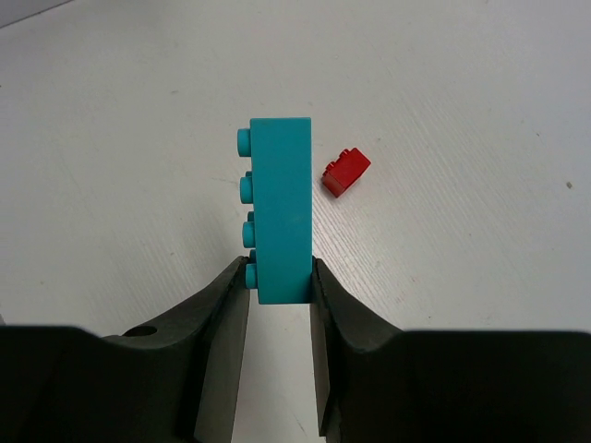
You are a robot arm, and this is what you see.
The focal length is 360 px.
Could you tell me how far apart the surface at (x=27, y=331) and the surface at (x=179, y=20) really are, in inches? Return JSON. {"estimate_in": 14.7}
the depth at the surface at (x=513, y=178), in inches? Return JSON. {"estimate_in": 13.2}
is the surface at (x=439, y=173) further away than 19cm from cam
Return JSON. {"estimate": true}
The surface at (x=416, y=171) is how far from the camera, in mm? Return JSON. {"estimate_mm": 328}
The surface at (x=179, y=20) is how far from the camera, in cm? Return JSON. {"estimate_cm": 33.5}
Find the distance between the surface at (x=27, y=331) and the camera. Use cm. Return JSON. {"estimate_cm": 3.4}
